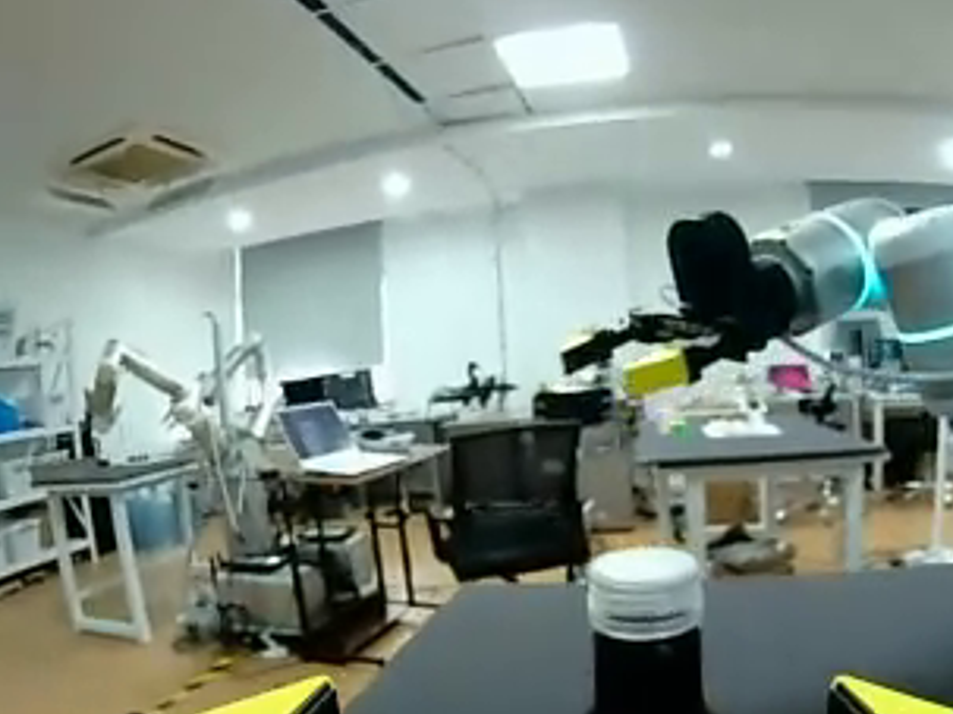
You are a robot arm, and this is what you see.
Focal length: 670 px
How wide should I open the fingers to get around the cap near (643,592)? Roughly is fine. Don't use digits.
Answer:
four centimetres
